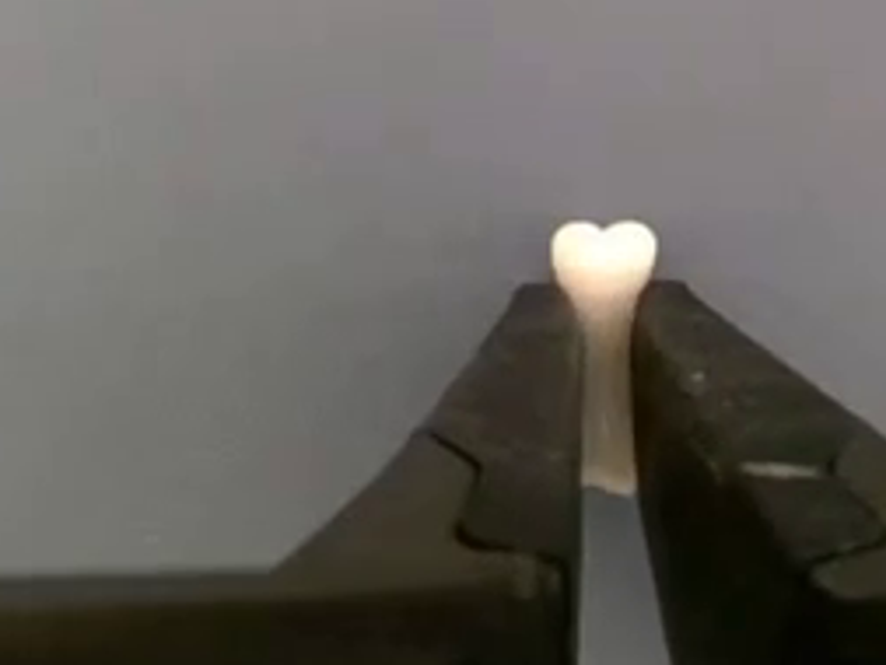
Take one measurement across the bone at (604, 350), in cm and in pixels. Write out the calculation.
Physical size ≈ 2.4 cm
Endpoints: (604, 229), (604, 488)
Size in pixels = 488 - 229 = 259 px
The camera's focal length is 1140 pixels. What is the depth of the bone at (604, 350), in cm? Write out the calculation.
Distance from the camera = focal length × physical size / size in pixels = 1140 × 2.4 / 259 = 10.6 cm
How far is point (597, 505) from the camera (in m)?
0.104
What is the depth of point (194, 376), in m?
0.103
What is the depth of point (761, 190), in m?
0.105
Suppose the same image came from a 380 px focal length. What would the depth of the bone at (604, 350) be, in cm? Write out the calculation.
Distance from the camera = focal length × physical size / size in pixels = 380 × 2.4 / 259 = 3.5 cm
